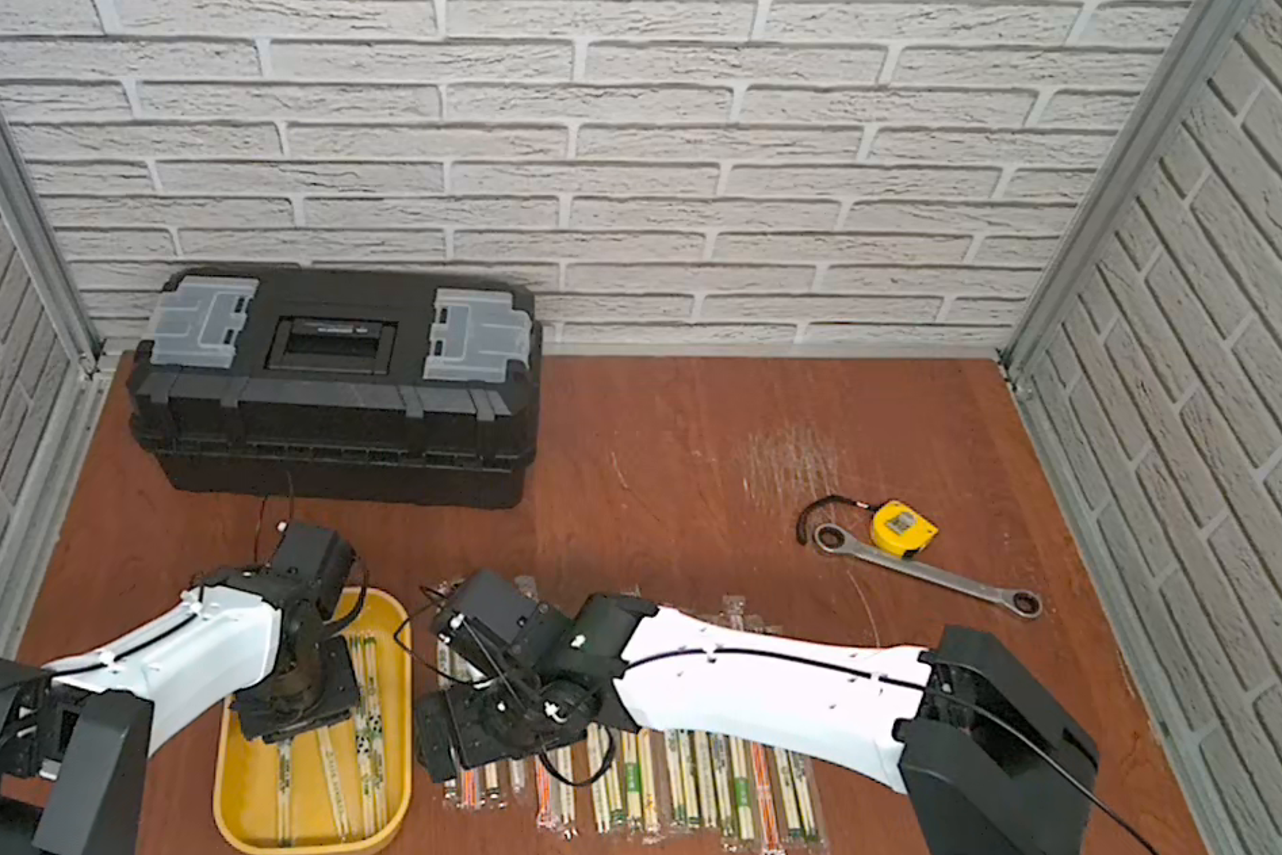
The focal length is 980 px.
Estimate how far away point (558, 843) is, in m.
0.86
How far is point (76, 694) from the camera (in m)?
0.50
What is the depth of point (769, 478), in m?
1.11
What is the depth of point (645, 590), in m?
1.01
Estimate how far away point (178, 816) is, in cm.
87.1
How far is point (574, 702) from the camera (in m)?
0.61
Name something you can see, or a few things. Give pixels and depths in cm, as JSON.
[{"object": "silver metal wrench", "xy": [837, 541], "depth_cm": 105.3}]
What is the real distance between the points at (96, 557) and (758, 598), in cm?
69.8
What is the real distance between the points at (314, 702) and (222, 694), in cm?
20.6
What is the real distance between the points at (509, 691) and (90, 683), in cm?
31.4
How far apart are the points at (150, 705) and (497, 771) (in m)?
0.47
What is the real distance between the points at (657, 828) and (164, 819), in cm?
43.6
